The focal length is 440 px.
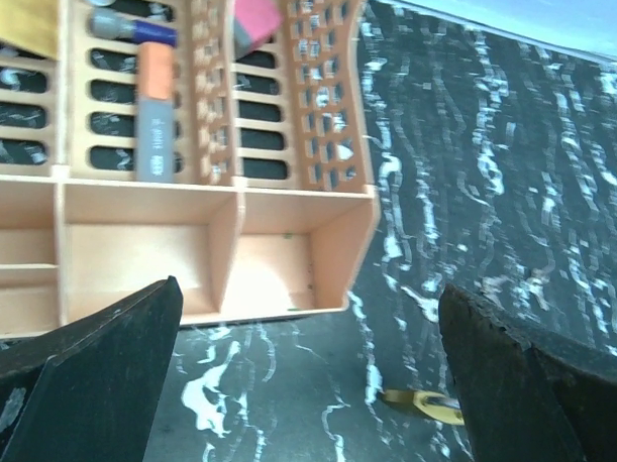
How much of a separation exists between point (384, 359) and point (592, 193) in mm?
366

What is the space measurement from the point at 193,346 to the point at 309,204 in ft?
0.383

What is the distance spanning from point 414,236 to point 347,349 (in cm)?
11.8

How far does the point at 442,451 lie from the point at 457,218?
200mm

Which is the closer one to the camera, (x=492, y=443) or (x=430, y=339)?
(x=492, y=443)

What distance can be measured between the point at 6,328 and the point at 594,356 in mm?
262

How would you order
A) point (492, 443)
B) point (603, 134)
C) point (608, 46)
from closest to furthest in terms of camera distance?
point (492, 443)
point (603, 134)
point (608, 46)

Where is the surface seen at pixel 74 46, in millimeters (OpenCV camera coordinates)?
(-152, -120, 285)

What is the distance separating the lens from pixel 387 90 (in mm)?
410

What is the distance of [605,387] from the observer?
0.064 m

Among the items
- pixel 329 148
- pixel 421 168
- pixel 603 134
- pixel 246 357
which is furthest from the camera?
pixel 603 134

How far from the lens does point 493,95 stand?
0.479 metres

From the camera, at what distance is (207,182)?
0.282 meters

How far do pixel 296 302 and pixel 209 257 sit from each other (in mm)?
76

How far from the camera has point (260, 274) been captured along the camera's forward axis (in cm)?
30.5

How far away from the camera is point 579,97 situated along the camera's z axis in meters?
0.559

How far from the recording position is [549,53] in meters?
0.554

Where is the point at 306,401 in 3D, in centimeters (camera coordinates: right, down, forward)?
(-0.1, 11.8, 29.9)

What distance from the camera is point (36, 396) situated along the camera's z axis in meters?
0.073

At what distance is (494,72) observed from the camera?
49.2 centimetres

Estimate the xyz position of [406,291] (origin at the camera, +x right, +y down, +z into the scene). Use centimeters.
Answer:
(8.1, 5.0, 36.0)

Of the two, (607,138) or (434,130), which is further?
(607,138)
